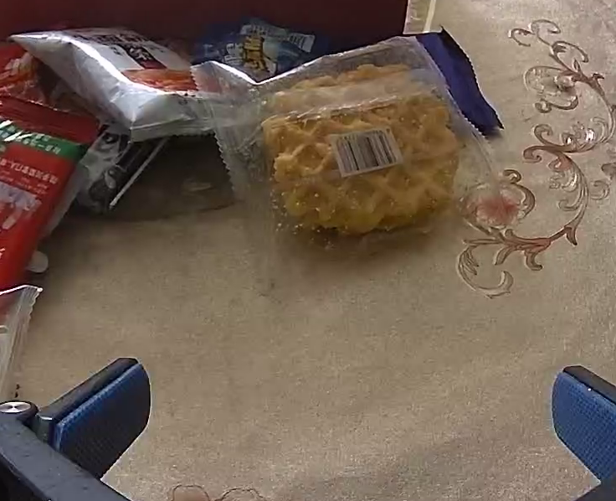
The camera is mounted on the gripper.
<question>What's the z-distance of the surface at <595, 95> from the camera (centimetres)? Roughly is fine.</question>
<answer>31</answer>
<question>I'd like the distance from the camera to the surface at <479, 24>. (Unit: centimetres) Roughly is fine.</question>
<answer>35</answer>
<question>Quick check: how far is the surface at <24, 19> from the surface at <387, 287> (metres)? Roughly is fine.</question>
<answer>0.27</answer>
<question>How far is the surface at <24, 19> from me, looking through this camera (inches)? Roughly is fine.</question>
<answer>13</answer>
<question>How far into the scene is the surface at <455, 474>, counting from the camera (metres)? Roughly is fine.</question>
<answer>0.20</answer>
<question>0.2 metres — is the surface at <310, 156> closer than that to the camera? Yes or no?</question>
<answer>no</answer>
